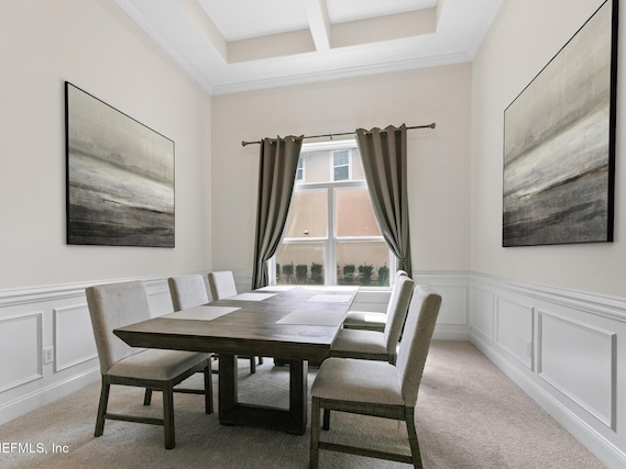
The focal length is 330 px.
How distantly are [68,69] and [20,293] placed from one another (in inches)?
63.8

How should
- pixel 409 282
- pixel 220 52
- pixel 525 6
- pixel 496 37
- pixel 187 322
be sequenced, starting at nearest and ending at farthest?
pixel 187 322
pixel 409 282
pixel 525 6
pixel 496 37
pixel 220 52

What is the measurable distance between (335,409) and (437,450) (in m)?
0.68

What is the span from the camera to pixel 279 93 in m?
4.22

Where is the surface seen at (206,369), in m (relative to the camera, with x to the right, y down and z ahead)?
(-0.68, 0.86, 2.06)

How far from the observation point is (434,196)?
152 inches

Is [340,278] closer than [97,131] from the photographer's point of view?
No

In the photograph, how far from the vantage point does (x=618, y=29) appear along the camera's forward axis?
1.65 m

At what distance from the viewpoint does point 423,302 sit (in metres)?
1.42

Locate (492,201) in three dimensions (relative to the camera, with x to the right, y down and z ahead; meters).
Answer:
(1.70, -0.31, 3.20)

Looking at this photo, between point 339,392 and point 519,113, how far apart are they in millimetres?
2476

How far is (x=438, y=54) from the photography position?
12.3 feet

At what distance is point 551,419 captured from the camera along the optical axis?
6.92ft

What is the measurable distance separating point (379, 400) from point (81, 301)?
2.30m

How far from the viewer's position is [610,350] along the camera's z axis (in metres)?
1.66

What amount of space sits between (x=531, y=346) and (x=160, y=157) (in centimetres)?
365

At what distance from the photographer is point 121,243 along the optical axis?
110 inches

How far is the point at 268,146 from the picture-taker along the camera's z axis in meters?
4.11

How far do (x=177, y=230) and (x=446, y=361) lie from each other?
122 inches

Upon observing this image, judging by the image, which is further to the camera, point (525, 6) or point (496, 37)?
point (496, 37)

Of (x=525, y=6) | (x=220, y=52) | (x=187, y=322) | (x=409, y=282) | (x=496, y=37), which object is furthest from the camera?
(x=220, y=52)

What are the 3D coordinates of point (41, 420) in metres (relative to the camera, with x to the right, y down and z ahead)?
(-1.67, 1.14, 1.95)

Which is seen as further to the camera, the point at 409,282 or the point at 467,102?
the point at 467,102
